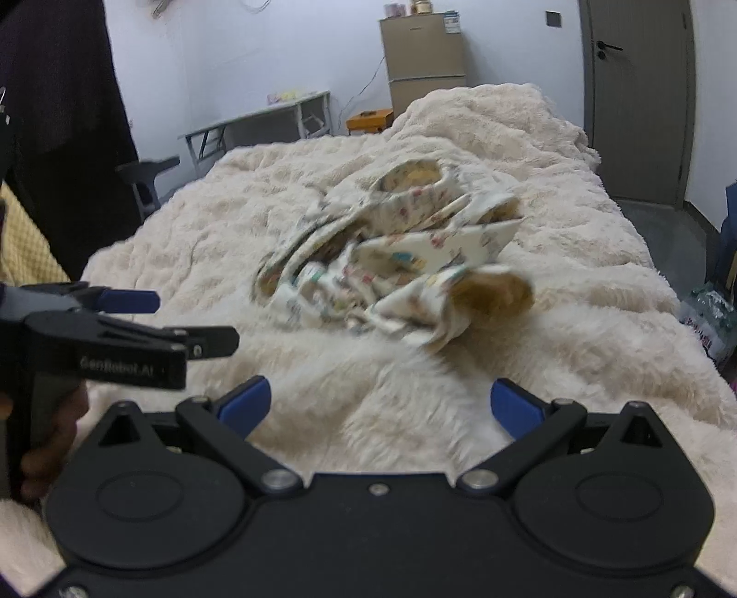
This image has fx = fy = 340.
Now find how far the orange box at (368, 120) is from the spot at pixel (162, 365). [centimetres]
176.3 centimetres
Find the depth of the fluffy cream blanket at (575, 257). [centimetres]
37.8 centimetres
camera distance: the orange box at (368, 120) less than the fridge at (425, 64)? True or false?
false
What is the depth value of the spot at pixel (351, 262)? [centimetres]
26.4 centimetres
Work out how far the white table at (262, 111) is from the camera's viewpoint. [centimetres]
161.2 centimetres
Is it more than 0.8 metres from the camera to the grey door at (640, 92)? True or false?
true
